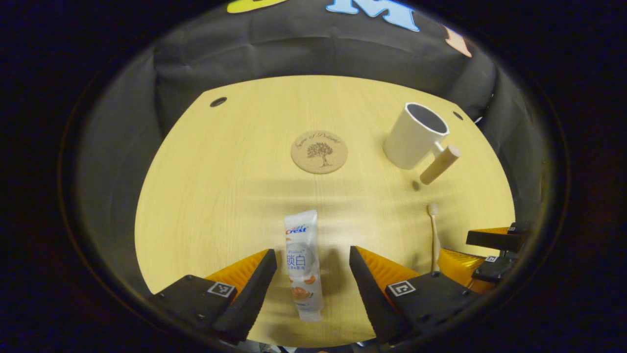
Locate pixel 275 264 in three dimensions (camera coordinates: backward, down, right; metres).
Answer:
(-0.137, 0.097, -0.039)

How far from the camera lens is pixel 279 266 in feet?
0.546

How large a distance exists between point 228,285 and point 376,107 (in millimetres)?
476

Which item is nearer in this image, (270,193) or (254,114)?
(270,193)

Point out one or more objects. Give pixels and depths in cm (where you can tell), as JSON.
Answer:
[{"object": "round cork coaster", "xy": [319, 151], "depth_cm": 26.4}, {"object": "toothbrush", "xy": [436, 244], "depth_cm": 17.1}, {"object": "white toothpaste", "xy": [303, 265]}, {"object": "pale wood table", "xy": [220, 196], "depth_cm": 21.3}]

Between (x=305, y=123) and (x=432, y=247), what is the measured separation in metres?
0.354

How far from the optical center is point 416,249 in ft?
0.580

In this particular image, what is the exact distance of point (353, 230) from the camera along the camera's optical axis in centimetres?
19.5

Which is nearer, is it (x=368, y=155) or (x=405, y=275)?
(x=405, y=275)

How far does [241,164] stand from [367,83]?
0.536 meters

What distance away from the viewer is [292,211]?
207 millimetres

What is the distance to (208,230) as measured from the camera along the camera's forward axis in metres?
0.183

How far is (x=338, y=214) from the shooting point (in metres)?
0.207

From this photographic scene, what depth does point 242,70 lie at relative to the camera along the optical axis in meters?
0.488

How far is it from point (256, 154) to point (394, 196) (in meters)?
0.243

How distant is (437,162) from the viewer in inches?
6.58

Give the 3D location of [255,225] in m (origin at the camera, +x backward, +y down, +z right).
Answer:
(-0.194, 0.068, -0.079)

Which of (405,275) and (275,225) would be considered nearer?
(405,275)
